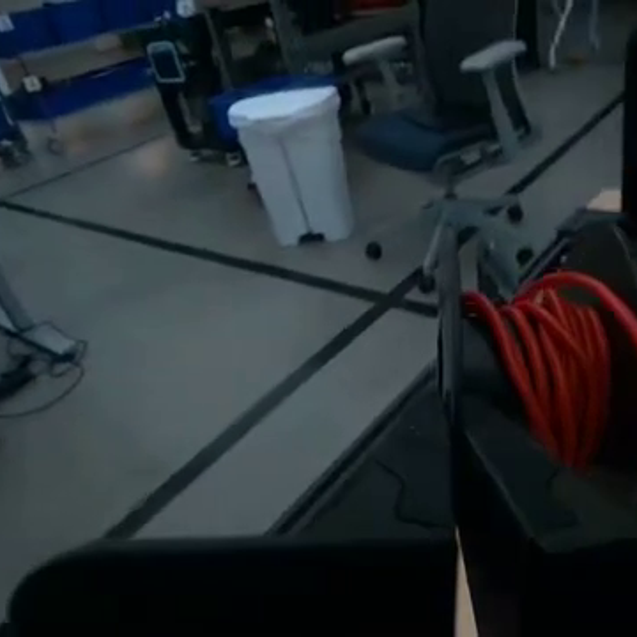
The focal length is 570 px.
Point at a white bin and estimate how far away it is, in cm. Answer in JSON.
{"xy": [285, 122], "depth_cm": 222.3}
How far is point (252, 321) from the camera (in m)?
2.11
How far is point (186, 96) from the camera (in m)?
3.58
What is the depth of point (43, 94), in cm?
448.4
